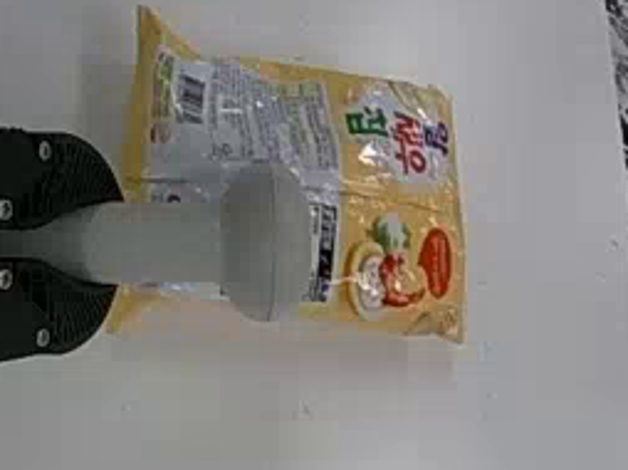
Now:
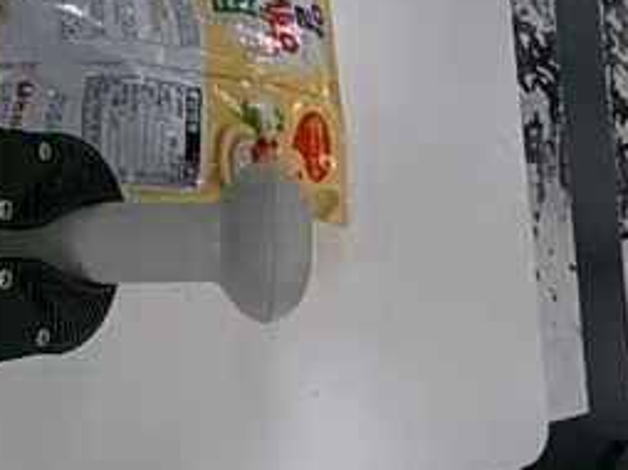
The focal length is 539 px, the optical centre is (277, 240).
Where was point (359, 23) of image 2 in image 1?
[470, 128]
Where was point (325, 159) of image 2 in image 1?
[446, 275]
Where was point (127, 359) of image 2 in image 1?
[244, 468]
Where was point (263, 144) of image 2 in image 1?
[390, 261]
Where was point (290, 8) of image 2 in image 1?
[419, 128]
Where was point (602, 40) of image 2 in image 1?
out of view
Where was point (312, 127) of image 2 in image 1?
[436, 243]
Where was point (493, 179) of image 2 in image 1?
[605, 283]
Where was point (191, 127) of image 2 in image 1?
[325, 244]
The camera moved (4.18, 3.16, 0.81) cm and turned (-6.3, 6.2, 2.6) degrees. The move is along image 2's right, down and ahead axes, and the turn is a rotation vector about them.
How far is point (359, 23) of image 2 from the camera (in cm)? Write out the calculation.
Same point in image 1: (470, 128)
Lens distortion: small
Without the rotation = (470, 128) rotated by (6.3, -6.2, -2.6) degrees = (405, 62)
Parallax in x = 405 - 359 = 46 px
Pixels from centre = 405 - 277 = 128 px
Depth = (focal length × move right - pixels from centre × move ahead) / parallax = (539 × 4.18 - 128 × 0.81) / 46 = (2253.02 - 103.68) / 46 = 2149.34 / 46 = 46.7 cm
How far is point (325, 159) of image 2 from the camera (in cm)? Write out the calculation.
Same point in image 1: (446, 275)
Lens distortion: small
Without the rotation = (446, 275) rotated by (6.3, -6.2, -2.6) degrees = (384, 209)
Parallax in x = 384 - 325 = 59 px
Pixels from centre = 384 - 277 = 107 px
Depth = (focal length × move right - pixels from centre × move ahead) / parallax = (539 × 4.18 - 107 × 0.81) / 59 = (2253.02 - 86.67) / 59 = 2166.35 / 59 = 36.7 cm
